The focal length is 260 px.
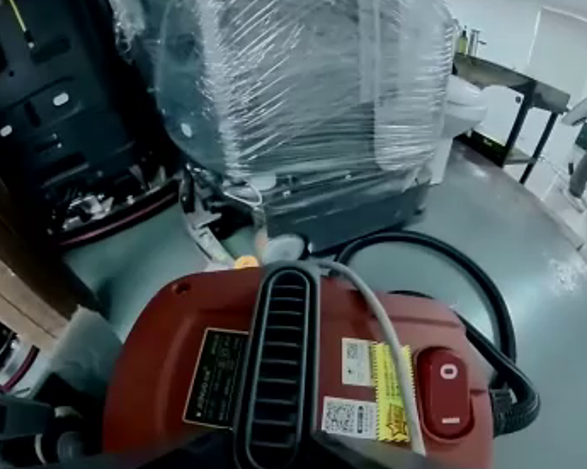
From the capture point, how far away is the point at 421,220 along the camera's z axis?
89.9 cm

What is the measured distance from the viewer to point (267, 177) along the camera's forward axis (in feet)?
1.810

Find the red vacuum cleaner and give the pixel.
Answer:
(176, 378)

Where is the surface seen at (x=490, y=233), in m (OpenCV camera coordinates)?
(0.749, -0.041, 0.883)

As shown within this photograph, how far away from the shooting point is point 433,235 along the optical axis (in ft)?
2.767

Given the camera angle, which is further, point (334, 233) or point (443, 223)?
point (443, 223)

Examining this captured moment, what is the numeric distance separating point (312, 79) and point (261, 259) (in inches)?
16.59

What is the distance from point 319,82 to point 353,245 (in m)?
0.452

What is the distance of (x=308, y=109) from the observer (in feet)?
1.592

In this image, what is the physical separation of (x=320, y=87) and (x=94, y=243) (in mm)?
951

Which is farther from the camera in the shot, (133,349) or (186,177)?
(186,177)

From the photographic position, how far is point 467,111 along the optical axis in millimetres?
841

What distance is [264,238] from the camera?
2.131 ft

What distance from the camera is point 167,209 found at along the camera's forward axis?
3.228ft

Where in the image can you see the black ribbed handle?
(278, 345)

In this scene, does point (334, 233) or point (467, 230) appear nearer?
point (334, 233)

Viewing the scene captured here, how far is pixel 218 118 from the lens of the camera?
1.517ft

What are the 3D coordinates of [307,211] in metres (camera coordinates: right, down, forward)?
(0.033, -0.055, 0.632)

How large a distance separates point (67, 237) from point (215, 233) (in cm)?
62.1
